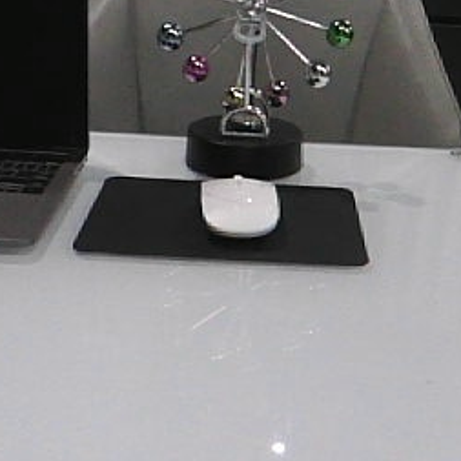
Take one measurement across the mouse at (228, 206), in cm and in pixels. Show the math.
Actual size ~ 5.6 cm
Endpoints: (201, 206), (277, 206)
Apparent size = 277 - 201 = 76 px
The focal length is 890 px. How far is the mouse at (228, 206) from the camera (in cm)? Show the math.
Depth = focal length * actual size / apparent size = 890 * 5.6 / 76 = 65.6 cm
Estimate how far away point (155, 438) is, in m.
0.434
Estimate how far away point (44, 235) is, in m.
0.646
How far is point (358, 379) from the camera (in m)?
0.490
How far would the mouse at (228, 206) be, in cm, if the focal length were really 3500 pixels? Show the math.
Depth = focal length * actual size / apparent size = 3500 * 5.6 / 76 = 257.9 cm
